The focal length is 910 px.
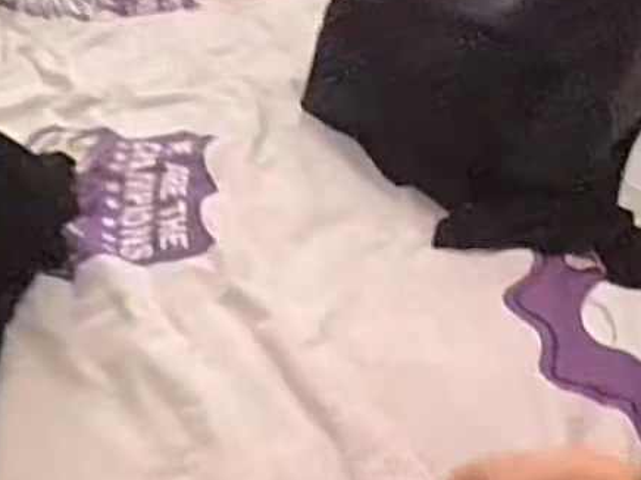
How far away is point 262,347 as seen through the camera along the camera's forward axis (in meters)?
0.728

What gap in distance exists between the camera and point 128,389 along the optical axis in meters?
0.692

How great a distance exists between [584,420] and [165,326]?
33.4 centimetres

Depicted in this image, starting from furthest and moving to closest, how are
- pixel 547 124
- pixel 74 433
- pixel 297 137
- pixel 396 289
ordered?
pixel 297 137
pixel 547 124
pixel 396 289
pixel 74 433

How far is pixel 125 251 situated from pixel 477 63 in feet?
1.264

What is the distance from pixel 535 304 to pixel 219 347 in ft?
0.852

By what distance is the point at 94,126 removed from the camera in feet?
3.314

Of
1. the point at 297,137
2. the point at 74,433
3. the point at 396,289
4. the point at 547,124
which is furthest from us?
the point at 297,137

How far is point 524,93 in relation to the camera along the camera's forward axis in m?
0.883

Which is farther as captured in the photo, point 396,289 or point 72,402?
point 396,289

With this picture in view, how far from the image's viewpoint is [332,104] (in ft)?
3.253

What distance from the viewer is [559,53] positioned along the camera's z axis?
0.857 m

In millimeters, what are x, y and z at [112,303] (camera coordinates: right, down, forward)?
(-168, 51, 769)

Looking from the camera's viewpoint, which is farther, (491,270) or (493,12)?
(493,12)

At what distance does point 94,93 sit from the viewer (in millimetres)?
1058

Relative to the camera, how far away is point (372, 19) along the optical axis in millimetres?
962

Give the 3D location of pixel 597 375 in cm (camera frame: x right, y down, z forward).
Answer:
(21.2, 10.4, 68.5)

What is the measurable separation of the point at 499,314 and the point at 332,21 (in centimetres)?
41.2

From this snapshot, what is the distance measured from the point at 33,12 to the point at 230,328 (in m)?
0.663

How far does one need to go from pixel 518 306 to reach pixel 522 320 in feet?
0.067

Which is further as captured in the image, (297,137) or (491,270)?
(297,137)

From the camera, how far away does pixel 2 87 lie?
1078 mm

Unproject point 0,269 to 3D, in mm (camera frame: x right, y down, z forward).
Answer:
(-254, 23, 762)
